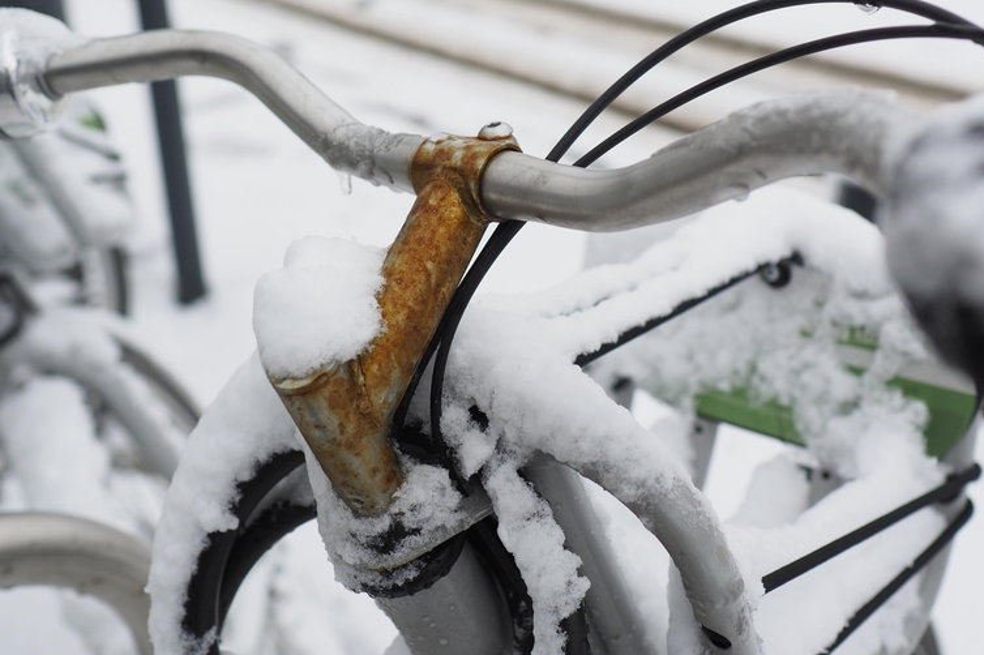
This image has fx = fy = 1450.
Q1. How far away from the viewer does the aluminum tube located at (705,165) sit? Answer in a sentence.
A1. Looking through the camera, the aluminum tube located at (705,165) is about 56.3 centimeters away.

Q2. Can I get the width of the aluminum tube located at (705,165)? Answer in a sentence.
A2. To fit around the aluminum tube located at (705,165), the fingers should spread 2.8 centimeters.

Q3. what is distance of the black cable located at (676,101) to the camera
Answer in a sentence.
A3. The photo places the black cable located at (676,101) at a depth of 67.6 centimeters.

